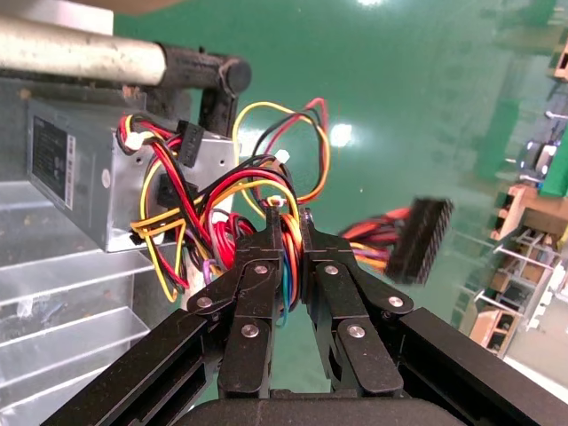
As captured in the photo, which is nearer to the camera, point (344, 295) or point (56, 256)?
point (344, 295)

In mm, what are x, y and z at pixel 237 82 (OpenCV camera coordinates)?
(-38, -105, 311)

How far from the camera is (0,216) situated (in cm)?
28.3

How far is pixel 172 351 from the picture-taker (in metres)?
0.08

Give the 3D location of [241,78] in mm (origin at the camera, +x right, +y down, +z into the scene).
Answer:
(-35, -109, 313)

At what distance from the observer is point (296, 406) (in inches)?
2.52

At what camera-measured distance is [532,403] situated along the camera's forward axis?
0.238 ft

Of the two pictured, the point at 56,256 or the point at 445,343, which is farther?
the point at 56,256

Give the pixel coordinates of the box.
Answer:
[75,182]

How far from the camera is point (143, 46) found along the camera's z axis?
25.3 cm

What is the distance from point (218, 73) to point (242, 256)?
22.0cm

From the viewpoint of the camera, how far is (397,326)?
97 millimetres

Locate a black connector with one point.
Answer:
(420, 238)

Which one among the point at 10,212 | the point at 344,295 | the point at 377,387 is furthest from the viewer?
the point at 10,212

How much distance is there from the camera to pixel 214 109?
0.32 meters

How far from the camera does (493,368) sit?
8.0cm

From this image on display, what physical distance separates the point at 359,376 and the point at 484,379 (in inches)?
0.96

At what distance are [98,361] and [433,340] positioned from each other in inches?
13.51

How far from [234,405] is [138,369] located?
0.03 m
